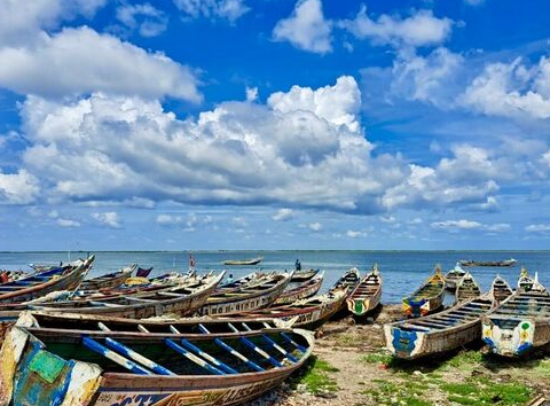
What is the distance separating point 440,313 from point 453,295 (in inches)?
1069

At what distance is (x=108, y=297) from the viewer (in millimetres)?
21091

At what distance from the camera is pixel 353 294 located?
2919cm

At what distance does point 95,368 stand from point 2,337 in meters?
11.6

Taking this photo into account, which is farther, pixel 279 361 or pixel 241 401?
pixel 279 361

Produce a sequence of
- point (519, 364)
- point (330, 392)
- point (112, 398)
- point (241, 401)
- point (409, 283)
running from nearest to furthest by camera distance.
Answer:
point (112, 398)
point (241, 401)
point (330, 392)
point (519, 364)
point (409, 283)

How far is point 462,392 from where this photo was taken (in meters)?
12.9

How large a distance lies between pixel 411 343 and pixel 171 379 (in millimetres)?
9646

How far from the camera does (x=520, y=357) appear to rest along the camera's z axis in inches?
615

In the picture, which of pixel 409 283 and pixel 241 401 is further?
pixel 409 283

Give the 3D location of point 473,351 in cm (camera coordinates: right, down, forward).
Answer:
(852, 640, 1752)

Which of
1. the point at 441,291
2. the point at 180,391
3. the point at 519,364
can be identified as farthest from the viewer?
the point at 441,291

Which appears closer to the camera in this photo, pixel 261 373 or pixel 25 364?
pixel 25 364

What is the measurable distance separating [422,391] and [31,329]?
1123cm

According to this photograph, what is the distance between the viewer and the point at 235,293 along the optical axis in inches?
1150

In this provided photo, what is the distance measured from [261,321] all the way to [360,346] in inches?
241

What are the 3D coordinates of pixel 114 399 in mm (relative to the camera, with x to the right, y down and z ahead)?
(-2692, 3311, 6974)

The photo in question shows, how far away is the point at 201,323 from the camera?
13.4 metres

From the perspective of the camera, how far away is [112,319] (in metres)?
10.8

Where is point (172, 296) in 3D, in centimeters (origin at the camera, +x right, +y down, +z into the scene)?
(-547, 507, 2258)

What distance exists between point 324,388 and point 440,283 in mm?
26269

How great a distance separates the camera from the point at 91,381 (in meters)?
6.53

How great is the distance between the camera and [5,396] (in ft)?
23.2
